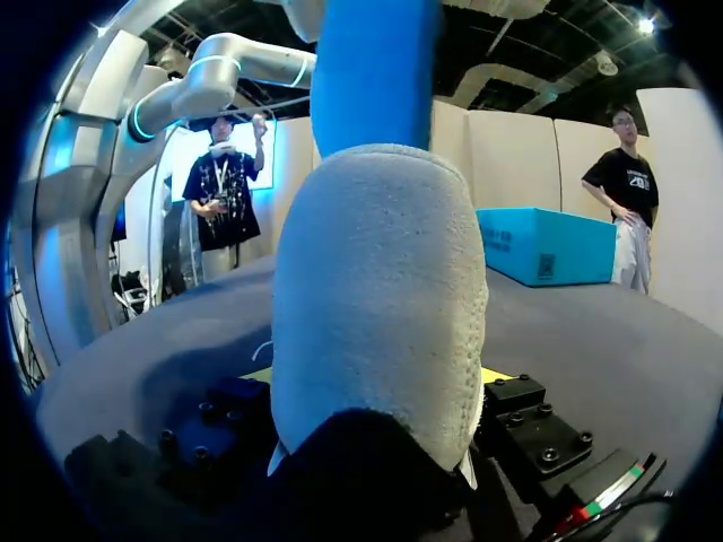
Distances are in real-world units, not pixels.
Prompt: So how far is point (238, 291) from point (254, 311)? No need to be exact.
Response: 0.1 meters

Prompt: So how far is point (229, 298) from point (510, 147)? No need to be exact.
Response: 2.1 meters

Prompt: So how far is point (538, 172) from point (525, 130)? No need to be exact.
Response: 0.4 meters

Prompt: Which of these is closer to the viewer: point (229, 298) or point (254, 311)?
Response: Point (254, 311)

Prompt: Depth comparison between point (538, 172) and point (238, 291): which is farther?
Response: Point (538, 172)

